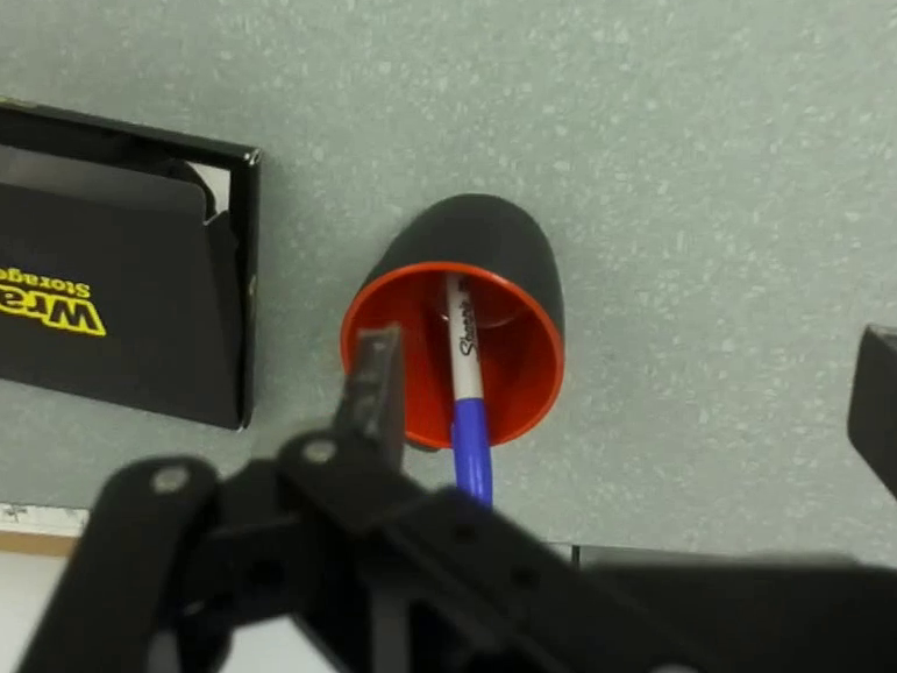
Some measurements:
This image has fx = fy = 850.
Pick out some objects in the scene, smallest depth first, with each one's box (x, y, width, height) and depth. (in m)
1. black and red cup: [341, 194, 223, 254], 0.329 m
2. blue Sharpie marker: [446, 274, 46, 232], 0.332 m

